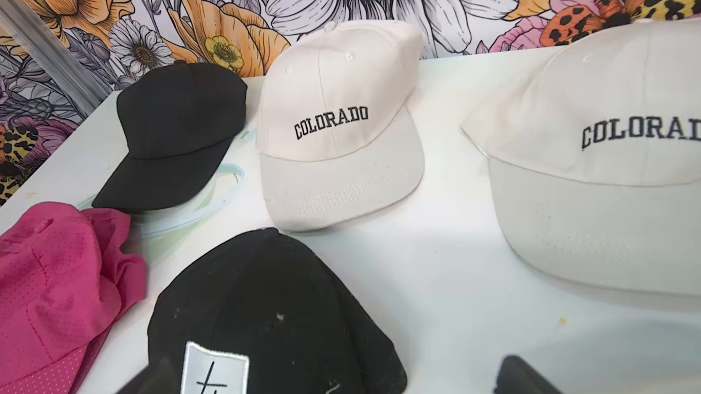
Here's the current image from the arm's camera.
Question: Splitting the image down the middle and listing items per half, on which half's list, left or right, does the black cap at (180, 112) not appear?
Options: right | left
Answer: right

Question: Exchanging the pink cap at (44, 292) with the black cap at (180, 112), does the pink cap at (44, 292) travel toward the image's right or left side?
Options: left | right
Answer: right

Question: If the pink cap at (44, 292) swapped spots with whatever lies at the centre of the frame, would the pink cap at (44, 292) head right or left?
Options: left | right
Answer: right

